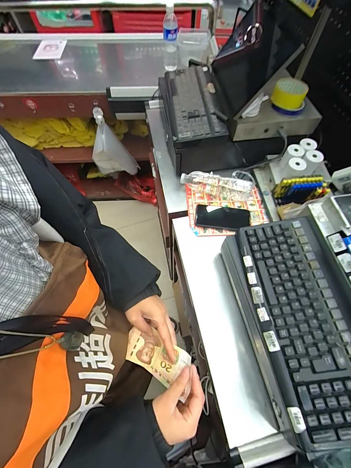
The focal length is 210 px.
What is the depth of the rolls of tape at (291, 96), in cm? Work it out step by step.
Opposite edges: (270, 96), (306, 96)
True size across the line of sight ~ 10.0 cm
Size in pixels = 306 - 270 = 36 px
Distance from the camera = focal length * true size / size in pixels = 210 * 10.0 / 36 = 58.3 cm
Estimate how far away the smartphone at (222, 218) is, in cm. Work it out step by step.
Opposite edges: (195, 214), (250, 222)
True size across the line of sight ~ 17.1 cm
Size in pixels = sqrt((250 - 195)**2 + (222 - 214)**2) = 56 px
Distance from the camera = focal length * true size / size in pixels = 210 * 17.1 / 56 = 64.1 cm
